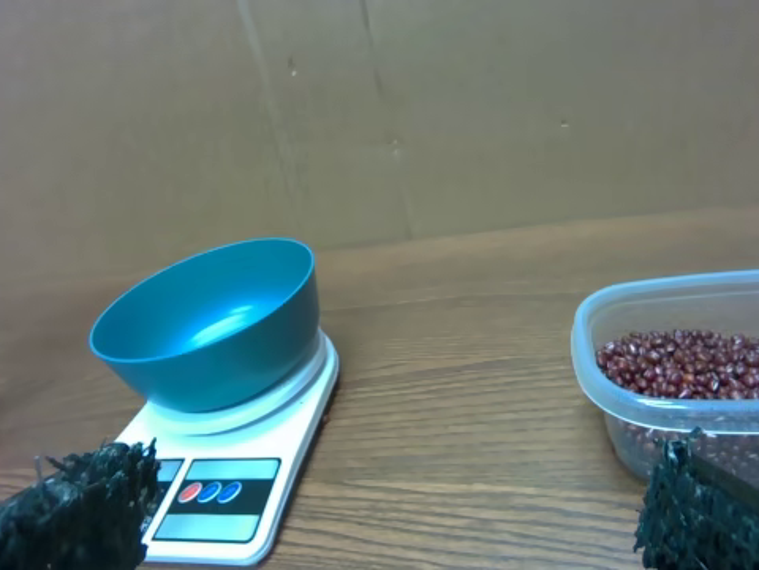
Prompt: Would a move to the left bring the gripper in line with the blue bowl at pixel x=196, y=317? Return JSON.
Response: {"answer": true}

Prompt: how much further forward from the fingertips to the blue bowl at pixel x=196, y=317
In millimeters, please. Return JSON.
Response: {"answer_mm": 317}

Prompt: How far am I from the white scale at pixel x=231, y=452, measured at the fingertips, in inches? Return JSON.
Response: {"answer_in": 11.1}

